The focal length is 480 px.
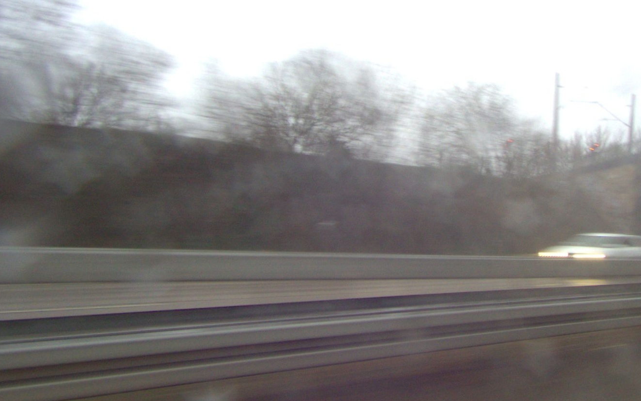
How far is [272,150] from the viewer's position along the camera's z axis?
79.8ft

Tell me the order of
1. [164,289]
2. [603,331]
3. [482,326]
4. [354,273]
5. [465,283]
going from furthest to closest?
[603,331]
[465,283]
[482,326]
[354,273]
[164,289]

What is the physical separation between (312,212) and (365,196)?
3710mm

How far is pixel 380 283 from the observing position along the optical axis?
3.89m

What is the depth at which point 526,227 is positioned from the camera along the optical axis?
27.3 metres

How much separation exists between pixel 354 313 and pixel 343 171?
21.0 meters

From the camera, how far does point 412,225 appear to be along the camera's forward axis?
25691 mm

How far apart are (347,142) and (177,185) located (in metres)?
8.43

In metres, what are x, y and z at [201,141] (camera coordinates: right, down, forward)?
(-5.66, -2.68, 24.23)

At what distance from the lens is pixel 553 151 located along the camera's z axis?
103 ft

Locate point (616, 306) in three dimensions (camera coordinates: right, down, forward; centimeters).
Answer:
(315, 108, 470)

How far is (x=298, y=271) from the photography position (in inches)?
137

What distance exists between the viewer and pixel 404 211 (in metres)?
27.5

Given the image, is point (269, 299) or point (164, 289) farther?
point (269, 299)

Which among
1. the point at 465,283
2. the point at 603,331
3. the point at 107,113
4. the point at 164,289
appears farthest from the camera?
the point at 107,113

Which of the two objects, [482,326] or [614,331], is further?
[614,331]

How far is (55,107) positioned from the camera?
18653 millimetres

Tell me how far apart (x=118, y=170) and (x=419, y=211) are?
51.9 feet

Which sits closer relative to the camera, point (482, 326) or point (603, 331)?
point (482, 326)

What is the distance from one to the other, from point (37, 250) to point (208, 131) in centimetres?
739

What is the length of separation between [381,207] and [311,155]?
17.5 feet

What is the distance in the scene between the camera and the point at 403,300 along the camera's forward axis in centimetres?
441

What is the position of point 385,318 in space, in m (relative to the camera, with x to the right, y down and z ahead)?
(0.50, 0.87, 3.56)
